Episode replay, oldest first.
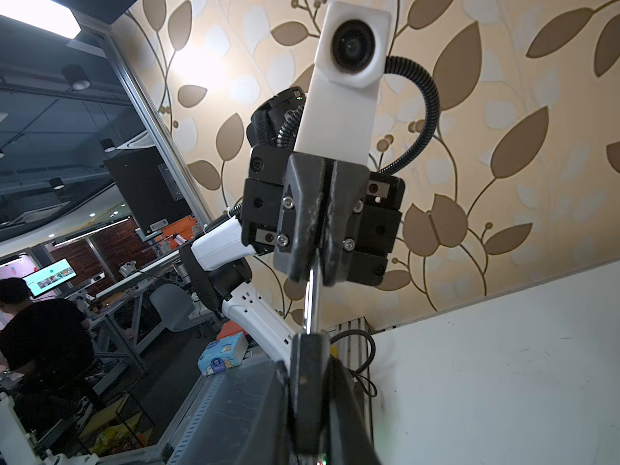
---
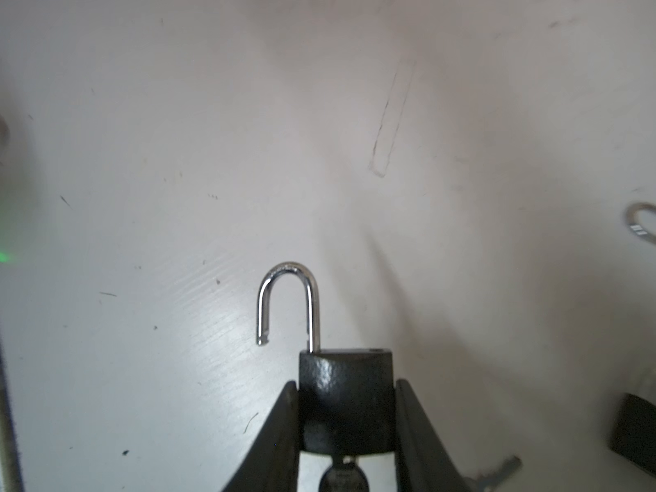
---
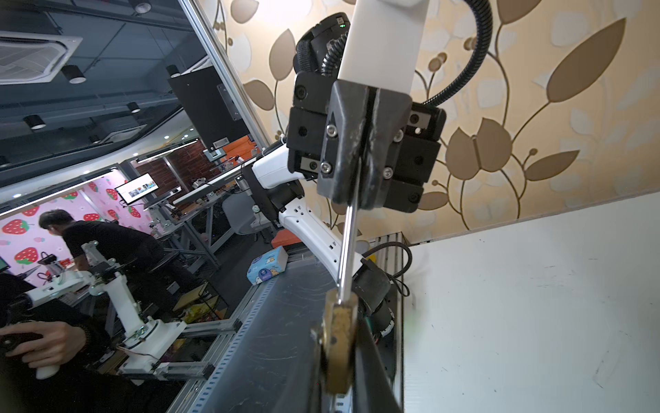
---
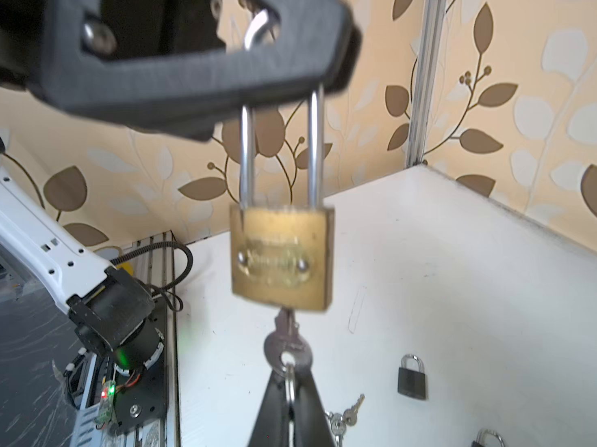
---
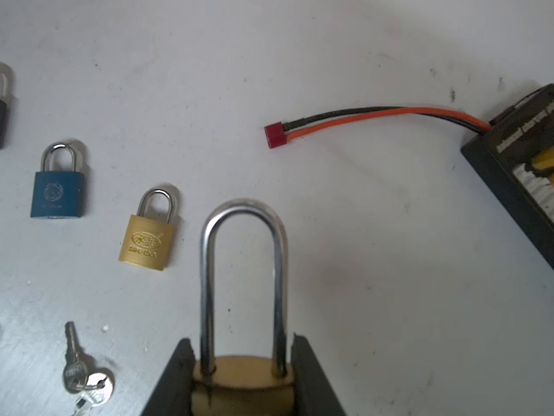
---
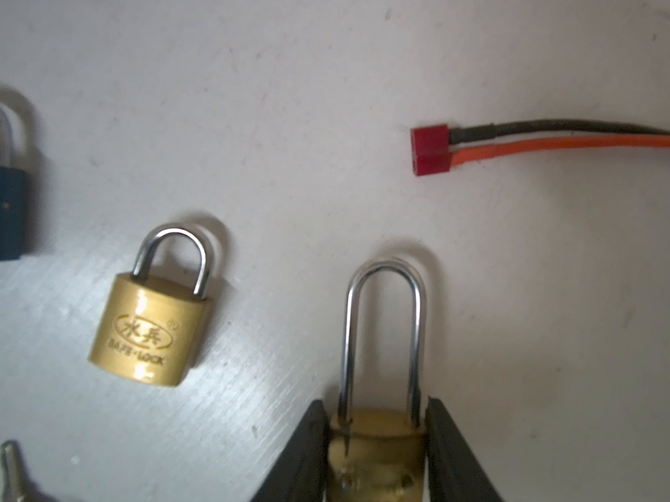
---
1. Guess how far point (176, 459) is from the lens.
10.2 centimetres
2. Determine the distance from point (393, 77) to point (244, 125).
4.8 centimetres
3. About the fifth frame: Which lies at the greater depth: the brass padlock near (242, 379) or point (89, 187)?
Point (89, 187)
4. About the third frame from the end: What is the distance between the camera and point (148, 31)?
8.0 centimetres
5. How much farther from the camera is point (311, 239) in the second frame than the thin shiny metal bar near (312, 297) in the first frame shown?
6.9 centimetres
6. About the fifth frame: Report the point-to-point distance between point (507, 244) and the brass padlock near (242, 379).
19.2 centimetres
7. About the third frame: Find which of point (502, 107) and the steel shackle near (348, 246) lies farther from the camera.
Point (502, 107)
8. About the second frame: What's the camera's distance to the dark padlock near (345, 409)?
8.6 centimetres
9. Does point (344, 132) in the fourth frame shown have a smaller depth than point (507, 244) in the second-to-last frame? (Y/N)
N
